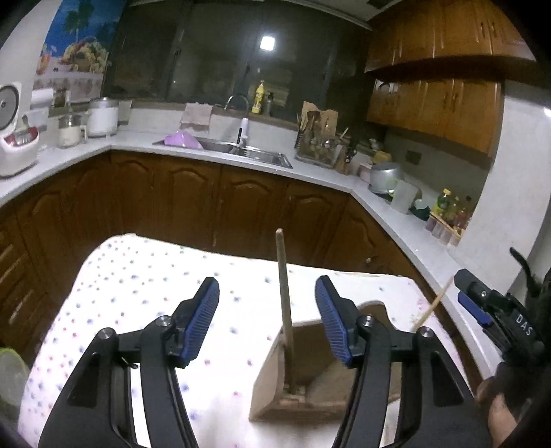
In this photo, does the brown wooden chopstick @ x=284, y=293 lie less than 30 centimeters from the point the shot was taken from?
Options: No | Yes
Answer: Yes
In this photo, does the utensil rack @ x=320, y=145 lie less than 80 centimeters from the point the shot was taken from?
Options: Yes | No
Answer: No
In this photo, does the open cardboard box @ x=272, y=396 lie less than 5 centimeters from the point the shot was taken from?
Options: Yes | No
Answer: No
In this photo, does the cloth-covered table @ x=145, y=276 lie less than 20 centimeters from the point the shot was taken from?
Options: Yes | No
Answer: No
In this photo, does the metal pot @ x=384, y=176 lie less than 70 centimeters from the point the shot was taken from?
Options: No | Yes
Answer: No
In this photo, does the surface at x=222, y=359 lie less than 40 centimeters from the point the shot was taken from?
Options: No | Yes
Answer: Yes
